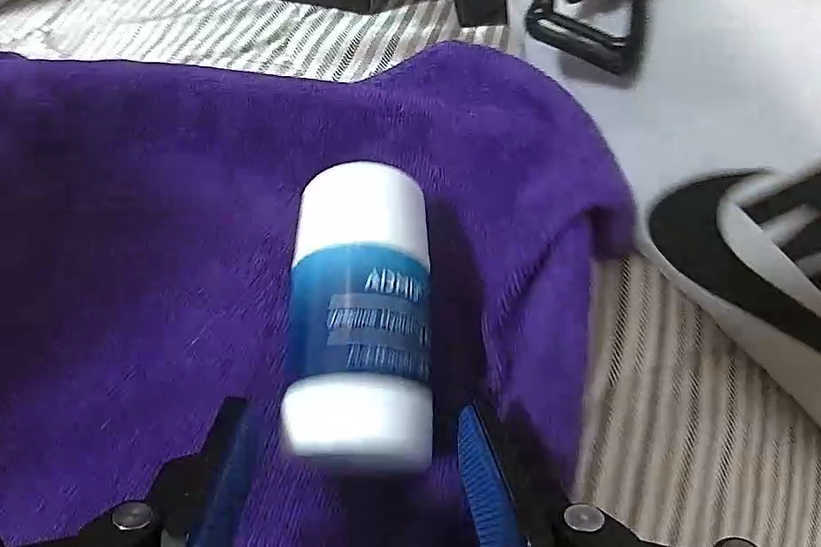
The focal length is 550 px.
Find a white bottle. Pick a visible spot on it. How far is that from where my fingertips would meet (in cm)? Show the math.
Where the fingertips would meet: pixel (364, 424), depth ~ 12.9 cm
White bottle: pixel (359, 289), depth ~ 12.6 cm
Forward = object depth - fingertip depth = 12.6 - 12.9 = -0.3 cm
Right of the fingertips ~ -0.1 cm
Down from the fingertips ~ -3.3 cm
Distance = sqrt(forward**2 + right**2 + down**2) = sqrt((-0.3)**2 + (-0.1)**2 + (-3.3)**2) = 3.3 cm
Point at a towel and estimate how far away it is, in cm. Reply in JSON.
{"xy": [99, 273], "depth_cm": 16.7}
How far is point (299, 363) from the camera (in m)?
0.12
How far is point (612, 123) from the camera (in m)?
0.14
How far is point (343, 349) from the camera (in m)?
0.12
